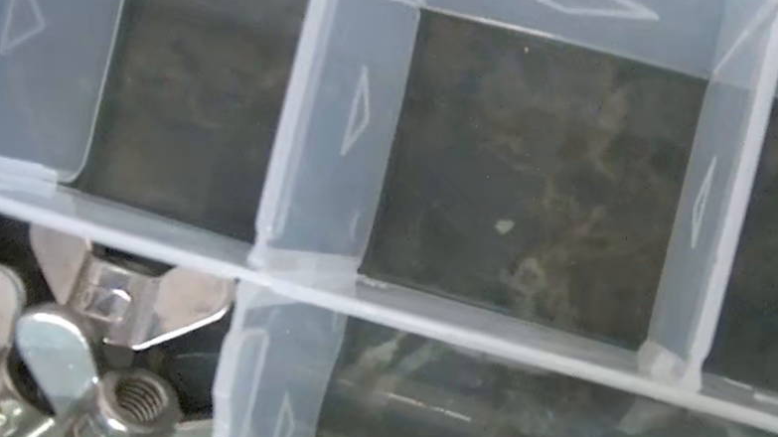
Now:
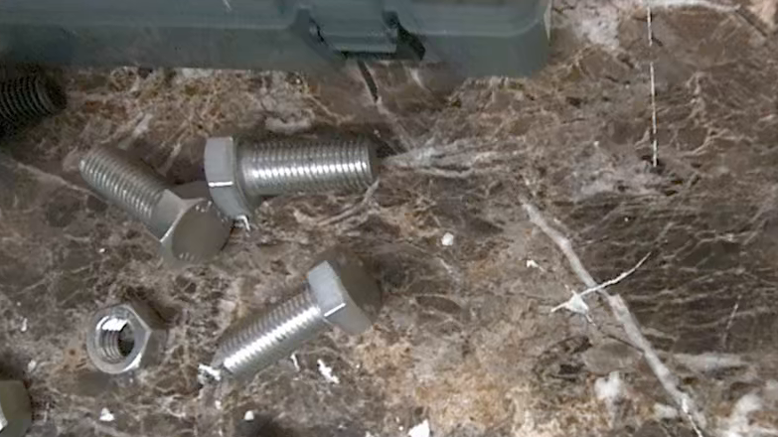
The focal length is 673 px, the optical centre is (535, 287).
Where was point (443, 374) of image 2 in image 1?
out of view
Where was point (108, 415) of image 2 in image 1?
out of view
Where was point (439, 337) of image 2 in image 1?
out of view
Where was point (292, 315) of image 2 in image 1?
out of view
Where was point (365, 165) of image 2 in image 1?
out of view
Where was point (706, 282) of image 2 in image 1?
out of view
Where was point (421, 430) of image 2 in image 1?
out of view
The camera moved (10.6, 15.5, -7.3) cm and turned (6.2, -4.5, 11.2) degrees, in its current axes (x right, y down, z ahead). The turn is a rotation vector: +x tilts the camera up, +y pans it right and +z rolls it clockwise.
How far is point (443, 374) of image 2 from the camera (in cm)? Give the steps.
Same point in image 1: out of view, so can't triangulate
Depth ~ 21.6 cm
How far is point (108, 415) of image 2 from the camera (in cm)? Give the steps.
Same point in image 1: out of view, so can't triangulate
Depth ~ 22.9 cm
